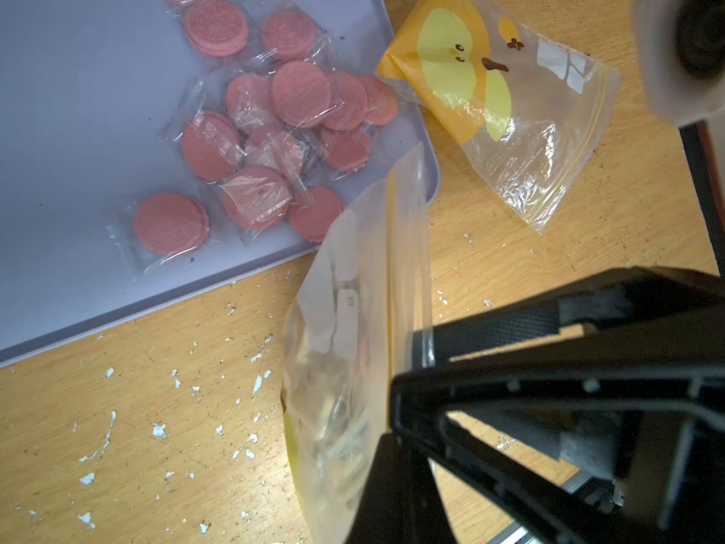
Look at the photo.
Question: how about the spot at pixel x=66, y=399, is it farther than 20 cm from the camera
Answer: yes

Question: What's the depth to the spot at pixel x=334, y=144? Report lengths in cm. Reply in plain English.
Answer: Looks like 25.5 cm.

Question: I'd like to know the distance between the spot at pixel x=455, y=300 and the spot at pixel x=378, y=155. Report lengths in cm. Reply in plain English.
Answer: About 14.6 cm.

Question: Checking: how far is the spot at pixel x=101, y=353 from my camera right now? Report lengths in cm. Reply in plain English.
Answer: It's 24.1 cm away.

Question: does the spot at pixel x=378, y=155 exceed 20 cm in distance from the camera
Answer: yes

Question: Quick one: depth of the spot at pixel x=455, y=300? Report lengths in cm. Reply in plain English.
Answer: The spot at pixel x=455, y=300 sits about 29.1 cm away.

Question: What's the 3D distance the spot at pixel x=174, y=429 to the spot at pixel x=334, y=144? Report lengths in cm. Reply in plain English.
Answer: About 24.4 cm.

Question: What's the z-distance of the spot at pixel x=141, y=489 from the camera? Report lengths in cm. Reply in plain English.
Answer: Estimated at 24.4 cm.

